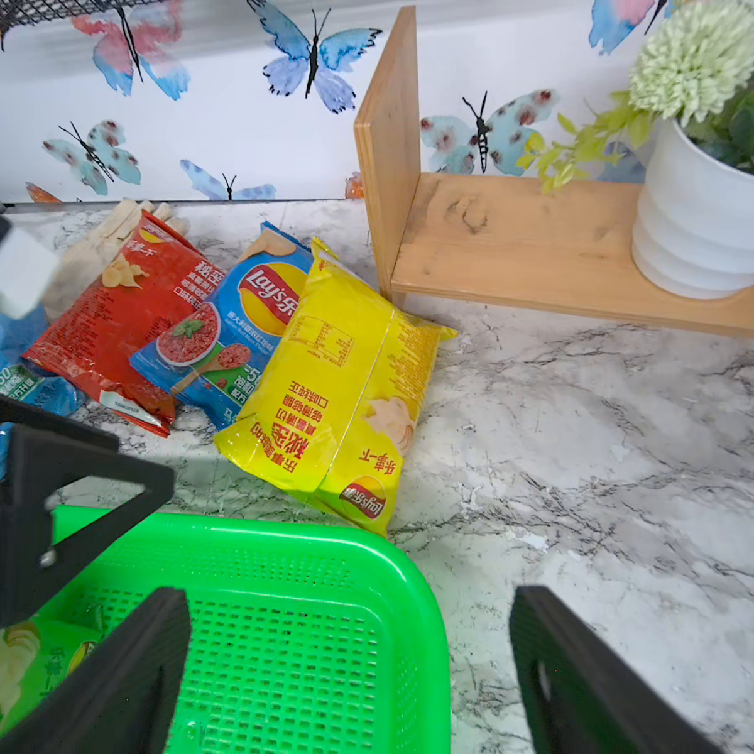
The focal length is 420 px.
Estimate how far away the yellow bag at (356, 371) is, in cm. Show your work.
True span ≈ 17.4 cm
Endpoints: (294, 496), (390, 304)
Apparent span = √((390 - 294)² + (496 - 304)²) = 215 px
Depth = focal length × true span / apparent span = 420 × 17.4 / 215 = 34.0 cm
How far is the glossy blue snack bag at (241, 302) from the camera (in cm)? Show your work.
True span ≈ 19.3 cm
Endpoints: (177, 397), (288, 235)
Apparent span = √((288 - 177)² + (397 - 235)²) = 196 px
Depth = focal length × true span / apparent span = 420 × 19.3 / 196 = 41.4 cm
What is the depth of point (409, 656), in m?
0.276
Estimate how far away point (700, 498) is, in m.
0.342
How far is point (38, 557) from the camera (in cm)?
15.4
